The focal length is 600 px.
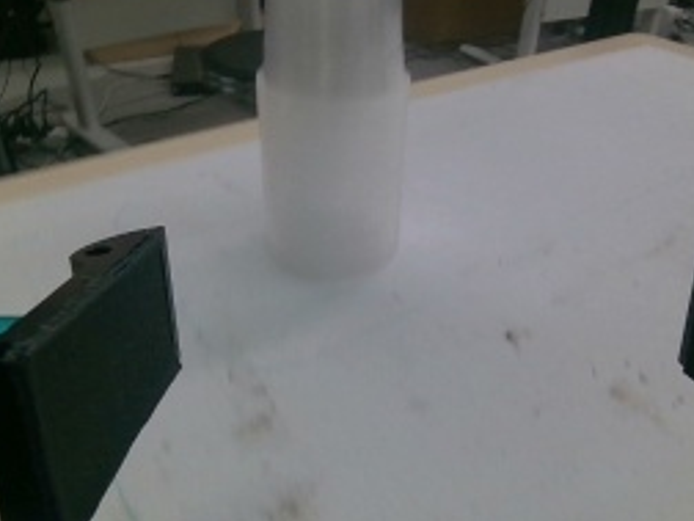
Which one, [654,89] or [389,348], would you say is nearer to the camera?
[389,348]

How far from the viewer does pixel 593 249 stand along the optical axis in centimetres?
33.1

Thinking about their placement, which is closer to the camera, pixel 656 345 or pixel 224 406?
pixel 224 406

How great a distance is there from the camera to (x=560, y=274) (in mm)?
312

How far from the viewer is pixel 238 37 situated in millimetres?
1333

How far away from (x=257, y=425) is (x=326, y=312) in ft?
0.229

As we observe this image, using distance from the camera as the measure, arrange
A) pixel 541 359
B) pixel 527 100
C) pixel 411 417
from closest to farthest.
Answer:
1. pixel 411 417
2. pixel 541 359
3. pixel 527 100

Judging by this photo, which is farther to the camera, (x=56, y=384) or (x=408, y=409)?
(x=408, y=409)

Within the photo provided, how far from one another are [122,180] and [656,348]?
1.042ft

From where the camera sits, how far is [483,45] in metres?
2.678

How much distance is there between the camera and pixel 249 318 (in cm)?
28.0

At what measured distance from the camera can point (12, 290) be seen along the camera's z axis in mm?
293

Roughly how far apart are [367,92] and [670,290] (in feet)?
0.616

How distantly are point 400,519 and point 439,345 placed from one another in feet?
0.281

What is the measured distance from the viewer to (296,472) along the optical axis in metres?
0.215

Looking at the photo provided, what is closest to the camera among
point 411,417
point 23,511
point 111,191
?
point 23,511

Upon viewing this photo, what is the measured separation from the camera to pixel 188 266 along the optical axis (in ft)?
1.022

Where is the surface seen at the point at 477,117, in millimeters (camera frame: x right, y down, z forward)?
(106, -116, 478)

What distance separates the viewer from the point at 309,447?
0.224 m

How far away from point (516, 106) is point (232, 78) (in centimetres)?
80.2

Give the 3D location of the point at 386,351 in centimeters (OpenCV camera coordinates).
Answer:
(1.8, 4.0, 26.5)

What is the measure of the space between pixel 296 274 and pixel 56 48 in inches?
100.14

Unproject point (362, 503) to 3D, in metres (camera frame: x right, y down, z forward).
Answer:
(0.005, 0.083, 0.206)
